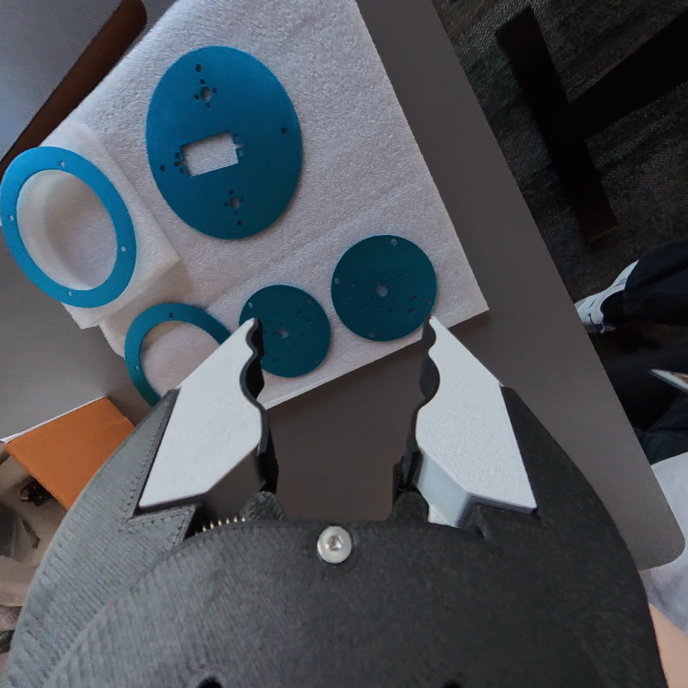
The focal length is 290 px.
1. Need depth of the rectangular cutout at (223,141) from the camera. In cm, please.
20.9
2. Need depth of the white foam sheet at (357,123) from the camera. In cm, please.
19.4
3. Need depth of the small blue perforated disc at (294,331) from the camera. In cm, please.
24.1
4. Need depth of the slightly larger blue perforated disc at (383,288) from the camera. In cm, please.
22.1
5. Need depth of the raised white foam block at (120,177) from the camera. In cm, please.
22.3
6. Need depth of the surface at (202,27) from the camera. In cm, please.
19.1
